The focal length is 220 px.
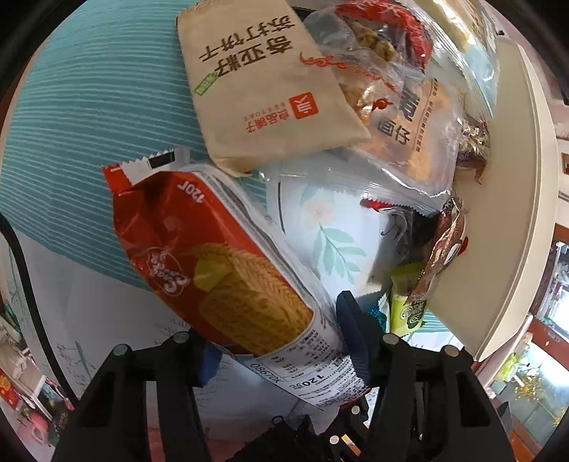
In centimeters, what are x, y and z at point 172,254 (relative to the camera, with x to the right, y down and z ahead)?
(-2.7, 0.3, 4.9)

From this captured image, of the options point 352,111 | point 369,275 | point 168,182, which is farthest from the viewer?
point 369,275

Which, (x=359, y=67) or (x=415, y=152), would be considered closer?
(x=359, y=67)

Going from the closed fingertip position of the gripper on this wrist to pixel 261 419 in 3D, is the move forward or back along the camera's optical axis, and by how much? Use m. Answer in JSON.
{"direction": "forward", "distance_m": 0.025}

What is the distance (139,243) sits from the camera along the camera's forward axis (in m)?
0.047

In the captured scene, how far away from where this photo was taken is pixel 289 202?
4.07 inches

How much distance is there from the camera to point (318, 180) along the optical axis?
100mm

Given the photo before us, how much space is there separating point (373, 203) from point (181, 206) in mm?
101

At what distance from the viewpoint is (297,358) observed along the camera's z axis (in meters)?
0.068

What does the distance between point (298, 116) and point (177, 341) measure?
95mm

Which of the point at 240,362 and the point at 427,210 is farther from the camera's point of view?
the point at 427,210

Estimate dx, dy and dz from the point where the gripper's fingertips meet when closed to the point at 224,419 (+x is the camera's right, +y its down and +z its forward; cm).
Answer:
(-5.3, 12.9, 1.5)

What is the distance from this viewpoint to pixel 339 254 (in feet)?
0.387

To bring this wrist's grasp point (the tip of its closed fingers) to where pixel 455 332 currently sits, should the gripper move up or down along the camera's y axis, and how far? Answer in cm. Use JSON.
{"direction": "down", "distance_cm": 3.5}

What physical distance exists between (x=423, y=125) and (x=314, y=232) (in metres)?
0.077

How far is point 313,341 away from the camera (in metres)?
0.069

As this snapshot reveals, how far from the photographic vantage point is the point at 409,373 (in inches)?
2.03

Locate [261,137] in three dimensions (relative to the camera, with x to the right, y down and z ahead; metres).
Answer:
(-0.008, -0.037, 0.072)

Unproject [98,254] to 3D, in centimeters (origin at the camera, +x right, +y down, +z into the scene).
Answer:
(-9.9, 0.7, 8.6)

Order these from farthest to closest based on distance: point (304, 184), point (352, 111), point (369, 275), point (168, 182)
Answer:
point (369, 275) → point (304, 184) → point (352, 111) → point (168, 182)

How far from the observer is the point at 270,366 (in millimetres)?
67

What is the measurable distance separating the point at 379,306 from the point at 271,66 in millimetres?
151

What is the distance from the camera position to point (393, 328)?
0.143m

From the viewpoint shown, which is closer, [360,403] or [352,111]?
[352,111]

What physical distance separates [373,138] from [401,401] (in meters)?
0.092

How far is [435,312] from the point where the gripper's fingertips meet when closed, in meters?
0.131

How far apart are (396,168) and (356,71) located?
0.046 meters
